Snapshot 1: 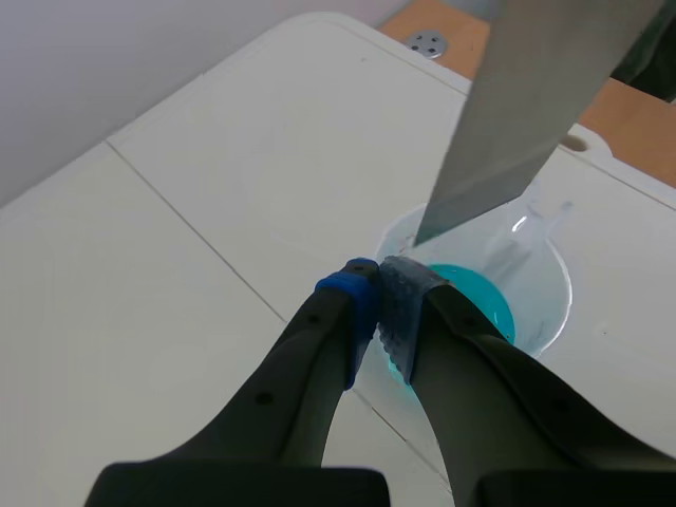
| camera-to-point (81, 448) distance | 10.4 in. |
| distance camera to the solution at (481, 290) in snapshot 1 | 10.5 in. |
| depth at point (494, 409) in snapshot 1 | 2.7 in. |
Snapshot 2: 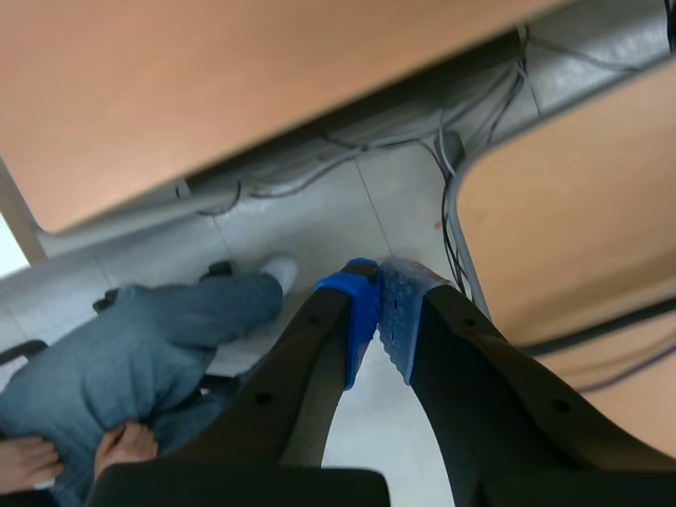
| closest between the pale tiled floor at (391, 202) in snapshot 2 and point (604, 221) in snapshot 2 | Point (604, 221) in snapshot 2. |
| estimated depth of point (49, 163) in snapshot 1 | 20.1 in. |
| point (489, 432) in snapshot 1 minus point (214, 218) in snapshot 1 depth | -10.7 in. |
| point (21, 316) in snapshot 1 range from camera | 12.3 in. |
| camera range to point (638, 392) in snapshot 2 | 14.8 in. |
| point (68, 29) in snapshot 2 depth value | 15.8 in. |
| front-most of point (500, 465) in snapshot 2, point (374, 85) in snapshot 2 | Point (500, 465) in snapshot 2. |
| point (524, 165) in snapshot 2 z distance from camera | 13.6 in. |
